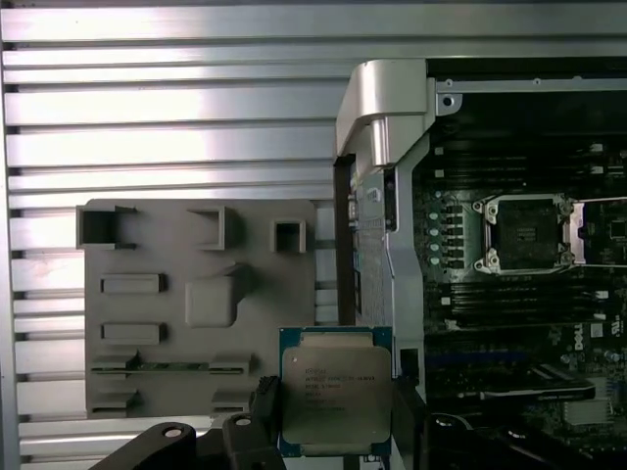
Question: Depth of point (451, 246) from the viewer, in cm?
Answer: Roughly 36.4 cm.

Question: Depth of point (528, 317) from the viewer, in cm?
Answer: Its depth is about 36.5 cm.

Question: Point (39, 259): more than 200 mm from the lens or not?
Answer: yes

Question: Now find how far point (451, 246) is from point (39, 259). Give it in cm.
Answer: roughly 39.4 cm

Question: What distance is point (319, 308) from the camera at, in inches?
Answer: Point (319, 308) sits about 15.0 in away.

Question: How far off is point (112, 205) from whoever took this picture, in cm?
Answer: Somewhere near 33.7 cm.

